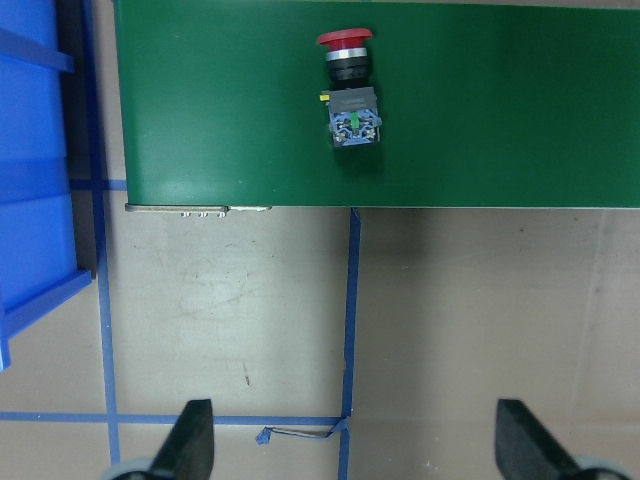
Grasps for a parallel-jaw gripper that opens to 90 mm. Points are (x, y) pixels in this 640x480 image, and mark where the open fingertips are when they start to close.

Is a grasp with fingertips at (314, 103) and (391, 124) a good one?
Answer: Yes

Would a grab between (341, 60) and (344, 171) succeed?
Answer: Yes

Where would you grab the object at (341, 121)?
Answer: [[313, 121], [393, 111]]

